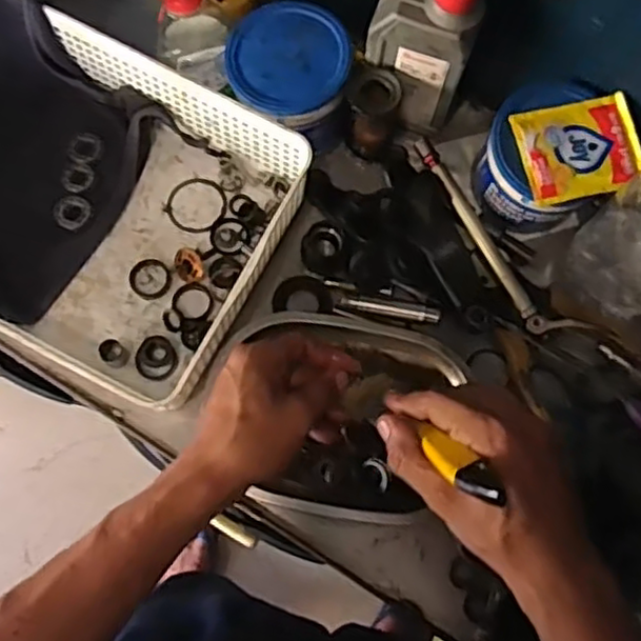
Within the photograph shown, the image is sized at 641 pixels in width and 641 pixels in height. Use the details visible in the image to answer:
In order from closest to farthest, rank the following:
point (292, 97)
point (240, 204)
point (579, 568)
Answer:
point (579, 568) → point (292, 97) → point (240, 204)

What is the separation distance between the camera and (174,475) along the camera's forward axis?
1.432ft

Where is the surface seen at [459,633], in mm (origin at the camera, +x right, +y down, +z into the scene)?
(107, 240, 556)

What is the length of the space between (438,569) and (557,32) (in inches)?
17.01

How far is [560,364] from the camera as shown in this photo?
2.022ft

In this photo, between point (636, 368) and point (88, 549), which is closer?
point (88, 549)

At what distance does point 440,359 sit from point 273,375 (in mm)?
175

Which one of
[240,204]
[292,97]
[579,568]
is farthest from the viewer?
[240,204]

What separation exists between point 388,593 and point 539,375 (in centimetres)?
21.7

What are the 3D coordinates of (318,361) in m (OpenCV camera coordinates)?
(-0.001, 0.029, 0.513)

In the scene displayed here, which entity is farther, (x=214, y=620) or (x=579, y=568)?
(x=214, y=620)

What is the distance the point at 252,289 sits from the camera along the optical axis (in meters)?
0.611

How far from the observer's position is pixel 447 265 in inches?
23.85

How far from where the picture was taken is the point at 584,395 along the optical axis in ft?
2.015

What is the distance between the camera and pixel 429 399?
44.1cm

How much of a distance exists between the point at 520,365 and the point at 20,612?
405 mm

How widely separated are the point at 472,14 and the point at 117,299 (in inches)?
14.42

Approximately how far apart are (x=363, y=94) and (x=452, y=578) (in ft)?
1.293

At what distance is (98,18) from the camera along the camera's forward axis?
26.95 inches

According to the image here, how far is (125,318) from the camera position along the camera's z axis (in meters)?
0.612

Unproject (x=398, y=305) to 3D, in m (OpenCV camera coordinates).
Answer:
(0.066, -0.013, 0.603)

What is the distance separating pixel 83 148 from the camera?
2.101 ft

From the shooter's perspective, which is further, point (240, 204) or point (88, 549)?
point (240, 204)
